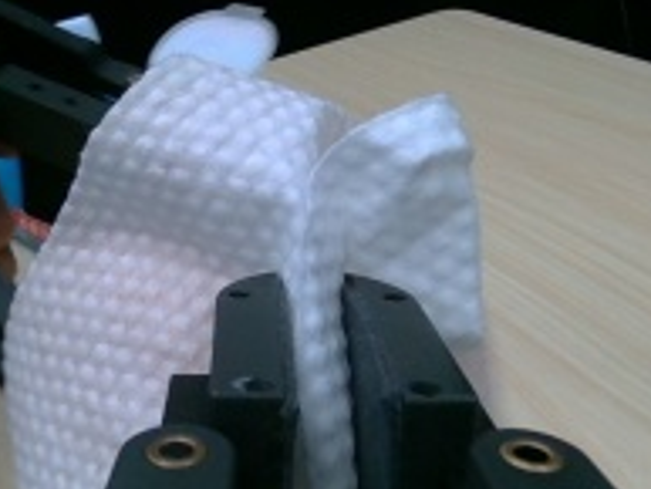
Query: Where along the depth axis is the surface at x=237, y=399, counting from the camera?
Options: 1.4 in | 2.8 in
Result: 2.8 in
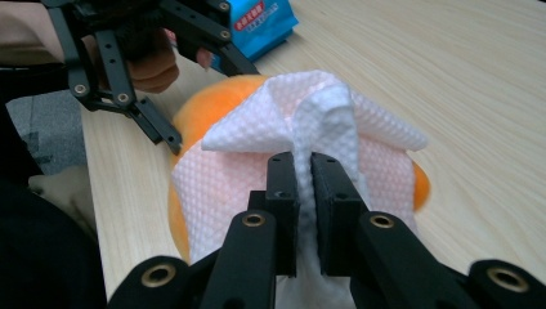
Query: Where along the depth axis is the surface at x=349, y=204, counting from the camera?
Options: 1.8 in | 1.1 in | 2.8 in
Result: 2.8 in
